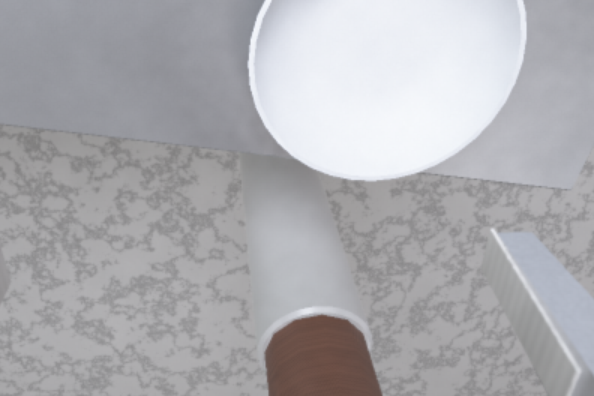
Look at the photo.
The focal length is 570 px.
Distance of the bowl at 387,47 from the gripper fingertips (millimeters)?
264mm

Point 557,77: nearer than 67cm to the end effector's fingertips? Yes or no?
yes

